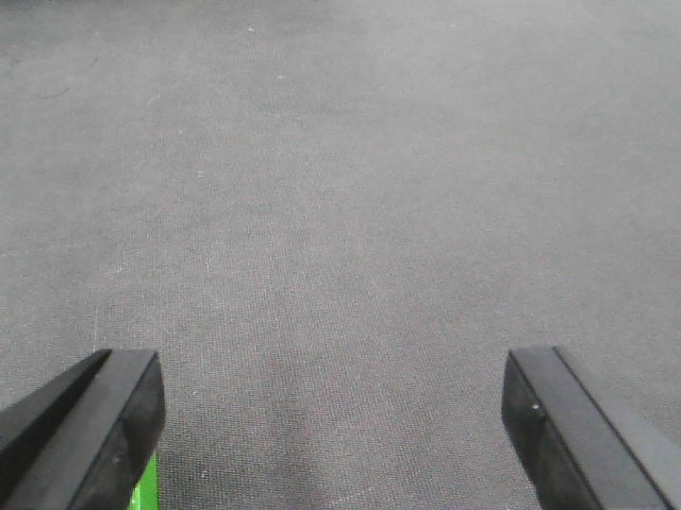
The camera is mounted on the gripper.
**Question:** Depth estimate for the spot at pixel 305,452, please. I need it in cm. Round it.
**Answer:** 35 cm

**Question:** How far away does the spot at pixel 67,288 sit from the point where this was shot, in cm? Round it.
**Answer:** 43 cm

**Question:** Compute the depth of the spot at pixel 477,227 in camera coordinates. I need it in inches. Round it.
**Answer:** 19 in

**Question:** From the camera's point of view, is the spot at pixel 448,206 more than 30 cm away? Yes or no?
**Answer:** yes

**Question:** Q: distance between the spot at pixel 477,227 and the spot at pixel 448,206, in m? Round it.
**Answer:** 0.03 m

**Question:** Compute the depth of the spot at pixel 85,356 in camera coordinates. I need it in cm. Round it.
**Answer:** 39 cm

